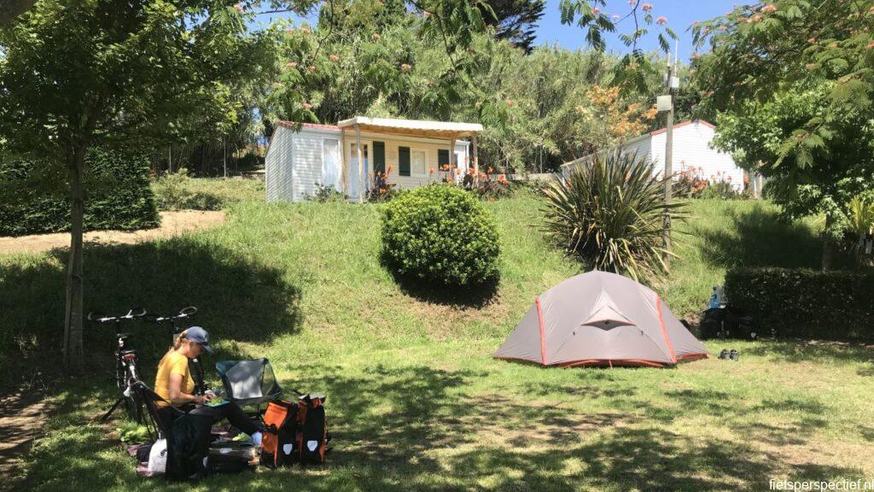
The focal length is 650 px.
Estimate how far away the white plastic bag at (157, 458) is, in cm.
497.3
